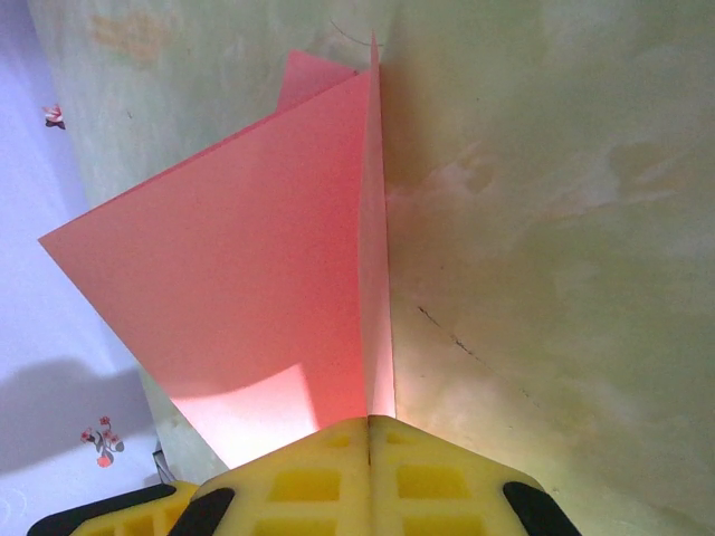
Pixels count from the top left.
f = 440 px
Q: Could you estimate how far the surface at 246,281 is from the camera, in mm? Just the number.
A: 132
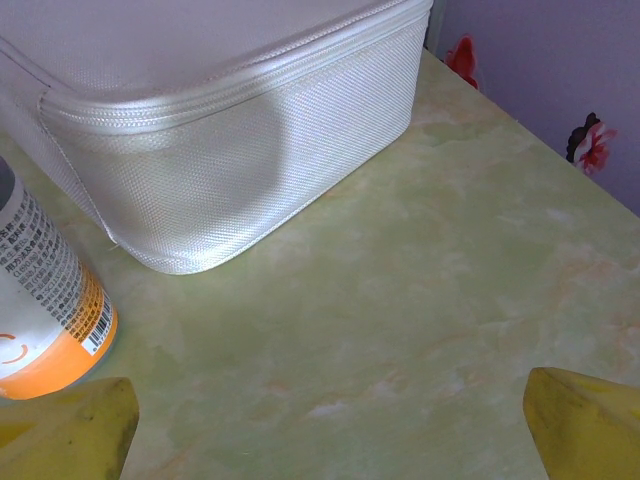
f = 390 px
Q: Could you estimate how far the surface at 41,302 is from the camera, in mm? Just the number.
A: 130
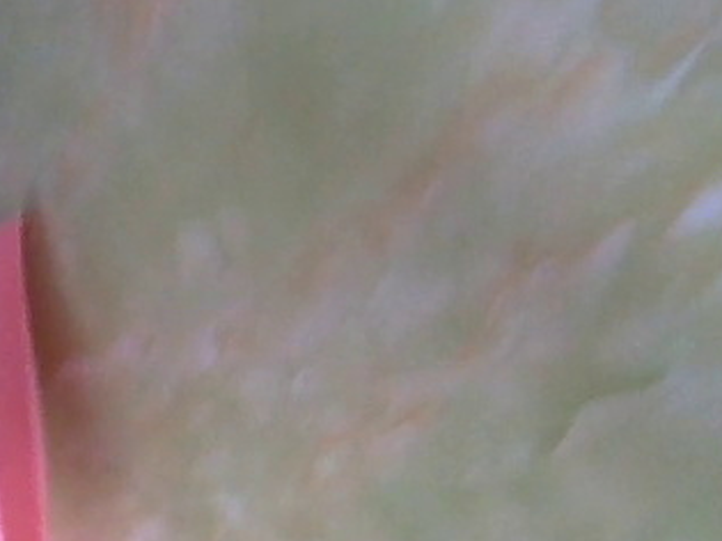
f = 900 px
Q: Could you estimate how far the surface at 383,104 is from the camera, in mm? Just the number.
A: 201
